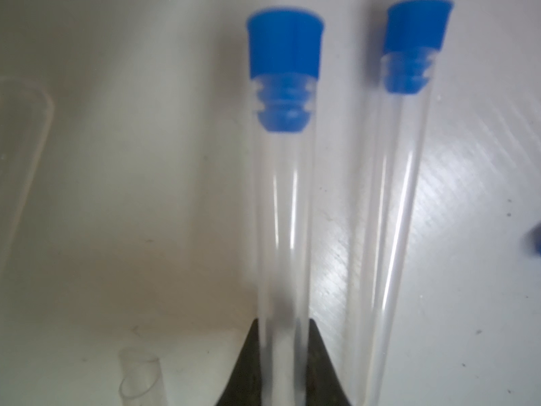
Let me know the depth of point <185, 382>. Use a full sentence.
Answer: Point <185, 382> appears at a camera distance of 11.0 cm.
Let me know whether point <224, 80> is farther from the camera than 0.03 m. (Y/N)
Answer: Y
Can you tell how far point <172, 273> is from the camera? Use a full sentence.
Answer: From the viewpoint of this photo, point <172, 273> is 9.4 cm away.
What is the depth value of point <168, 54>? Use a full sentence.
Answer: From the lens, point <168, 54> is about 7.2 cm away.
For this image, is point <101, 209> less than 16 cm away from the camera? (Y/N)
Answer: Y
